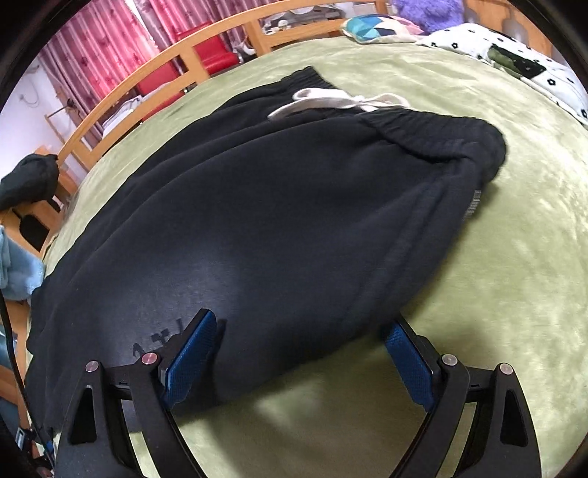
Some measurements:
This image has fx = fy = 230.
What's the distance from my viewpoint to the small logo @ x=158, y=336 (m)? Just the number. 0.130
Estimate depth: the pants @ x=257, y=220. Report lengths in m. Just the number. 0.141
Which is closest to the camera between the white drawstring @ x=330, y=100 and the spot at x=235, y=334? spot at x=235, y=334
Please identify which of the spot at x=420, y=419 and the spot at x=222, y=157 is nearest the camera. spot at x=420, y=419
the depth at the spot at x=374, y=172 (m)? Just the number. 0.134
